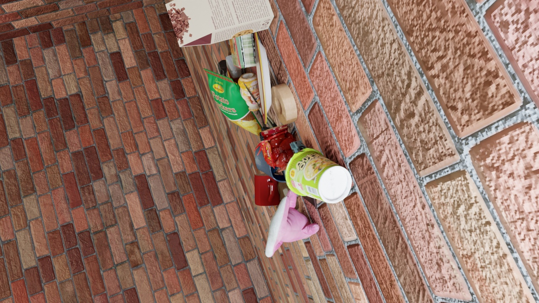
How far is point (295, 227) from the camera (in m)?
0.95
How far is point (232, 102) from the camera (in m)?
1.20
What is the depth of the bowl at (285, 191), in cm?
118.7
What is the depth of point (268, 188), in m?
1.20
